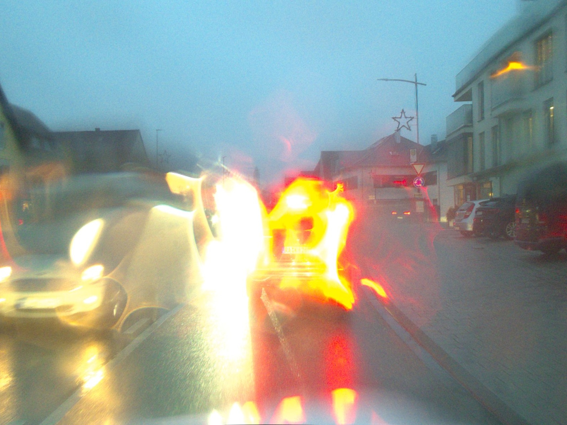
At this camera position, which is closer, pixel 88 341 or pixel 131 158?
pixel 88 341

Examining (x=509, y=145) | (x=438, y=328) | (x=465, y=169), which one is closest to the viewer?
(x=438, y=328)

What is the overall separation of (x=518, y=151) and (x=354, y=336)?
26.8 meters

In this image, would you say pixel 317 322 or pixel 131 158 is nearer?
pixel 317 322

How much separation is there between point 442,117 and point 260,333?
1026 inches

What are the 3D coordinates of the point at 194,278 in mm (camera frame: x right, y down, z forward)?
(-1994, 1421, 12784)

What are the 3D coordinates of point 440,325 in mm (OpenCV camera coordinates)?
(2061, 1417, 7585)

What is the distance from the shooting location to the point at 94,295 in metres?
7.93

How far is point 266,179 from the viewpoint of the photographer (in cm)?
895

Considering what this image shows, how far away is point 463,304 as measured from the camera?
9.05m

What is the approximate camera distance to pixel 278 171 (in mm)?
9075

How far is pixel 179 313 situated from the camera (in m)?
8.44

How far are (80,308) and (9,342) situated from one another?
97 cm

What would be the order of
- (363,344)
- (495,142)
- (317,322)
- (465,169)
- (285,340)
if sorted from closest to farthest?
(363,344) < (317,322) < (285,340) < (495,142) < (465,169)

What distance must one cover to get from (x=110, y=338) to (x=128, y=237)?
171cm

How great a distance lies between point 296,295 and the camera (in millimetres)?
8966

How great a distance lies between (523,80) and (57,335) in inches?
1100

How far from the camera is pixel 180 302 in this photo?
30.2ft

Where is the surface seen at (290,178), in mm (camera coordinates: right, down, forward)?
(109, -524, 9156)

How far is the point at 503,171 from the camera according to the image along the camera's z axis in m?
28.5

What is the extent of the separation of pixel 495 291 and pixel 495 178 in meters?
26.0

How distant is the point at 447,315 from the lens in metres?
8.24

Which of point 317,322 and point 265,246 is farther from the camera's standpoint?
point 265,246
